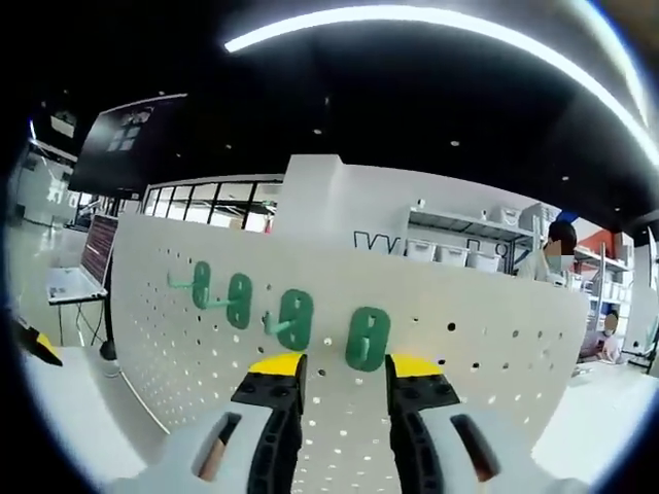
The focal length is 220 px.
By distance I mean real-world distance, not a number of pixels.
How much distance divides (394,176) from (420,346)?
2.82 metres

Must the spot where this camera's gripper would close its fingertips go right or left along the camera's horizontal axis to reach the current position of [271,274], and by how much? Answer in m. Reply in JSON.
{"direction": "left", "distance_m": 0.063}

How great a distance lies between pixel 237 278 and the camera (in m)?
0.16

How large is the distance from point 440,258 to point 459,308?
6.699 feet

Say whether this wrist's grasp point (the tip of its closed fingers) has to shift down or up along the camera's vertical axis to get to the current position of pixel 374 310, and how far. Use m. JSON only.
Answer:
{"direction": "up", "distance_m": 0.019}

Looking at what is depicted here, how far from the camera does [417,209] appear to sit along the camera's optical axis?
2.01 m

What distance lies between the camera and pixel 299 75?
65.22 inches

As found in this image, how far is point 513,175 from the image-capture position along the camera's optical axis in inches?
81.38

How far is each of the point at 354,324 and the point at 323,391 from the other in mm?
58

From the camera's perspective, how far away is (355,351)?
133 millimetres

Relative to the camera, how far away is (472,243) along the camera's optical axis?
2297mm

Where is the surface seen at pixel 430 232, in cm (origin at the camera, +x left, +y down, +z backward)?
(-102.8, -24.0, -238.0)

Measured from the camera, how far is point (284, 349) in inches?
5.69

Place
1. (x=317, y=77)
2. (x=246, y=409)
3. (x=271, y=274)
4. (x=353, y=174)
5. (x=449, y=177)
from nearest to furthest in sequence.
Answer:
(x=246, y=409) < (x=271, y=274) < (x=317, y=77) < (x=449, y=177) < (x=353, y=174)

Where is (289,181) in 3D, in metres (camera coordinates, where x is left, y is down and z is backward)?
(0.721, -0.980, -2.831)

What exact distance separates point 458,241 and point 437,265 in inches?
100.95

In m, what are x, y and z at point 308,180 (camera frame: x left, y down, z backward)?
(0.449, -0.958, -2.761)

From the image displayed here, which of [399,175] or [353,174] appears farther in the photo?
[353,174]

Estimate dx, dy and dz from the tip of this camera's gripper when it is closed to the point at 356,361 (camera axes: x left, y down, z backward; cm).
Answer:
(0.2, 1.7, -0.4)

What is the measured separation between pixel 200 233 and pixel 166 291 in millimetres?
92

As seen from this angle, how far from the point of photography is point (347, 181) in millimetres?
2825

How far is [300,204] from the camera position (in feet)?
8.96

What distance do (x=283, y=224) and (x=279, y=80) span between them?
1803 mm

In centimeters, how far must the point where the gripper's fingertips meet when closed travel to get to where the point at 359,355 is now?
1.3

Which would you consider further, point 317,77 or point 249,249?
point 317,77

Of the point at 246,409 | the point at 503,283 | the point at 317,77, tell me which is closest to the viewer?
the point at 246,409

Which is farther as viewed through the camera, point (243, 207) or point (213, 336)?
point (243, 207)
